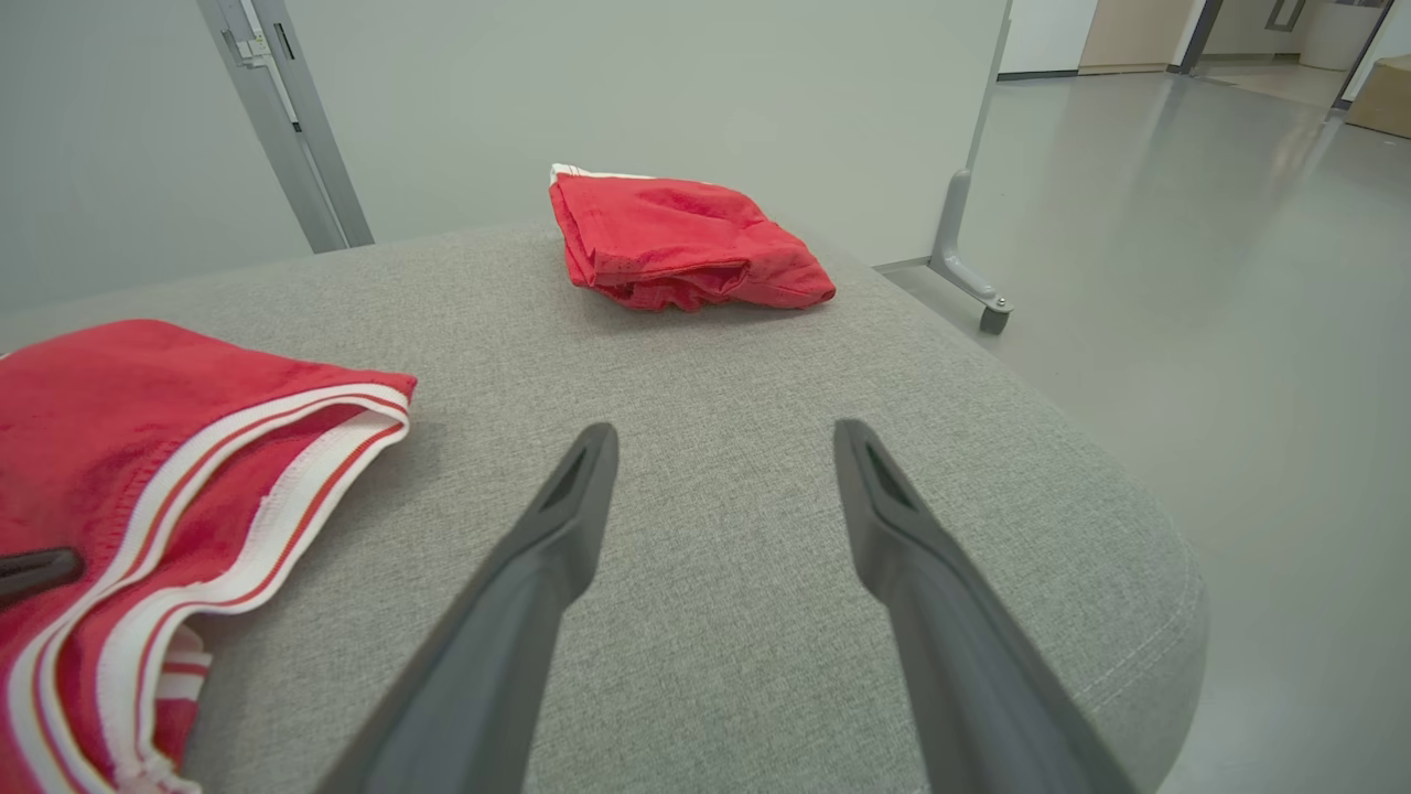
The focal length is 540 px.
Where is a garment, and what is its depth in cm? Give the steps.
Position in the image: (674, 240)
Edge pixels: (562, 232), (819, 264)
Size in pixels = √((819 − 562)² + (264 − 232)²) = 259 px
Actual size ≈ 15.3 cm
Depth = focal length × actual size ÷ size in pixels = 540 × 15.3 ÷ 259 = 31.9 cm
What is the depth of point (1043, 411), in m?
0.280
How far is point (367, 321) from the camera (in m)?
0.313
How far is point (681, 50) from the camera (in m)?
0.698
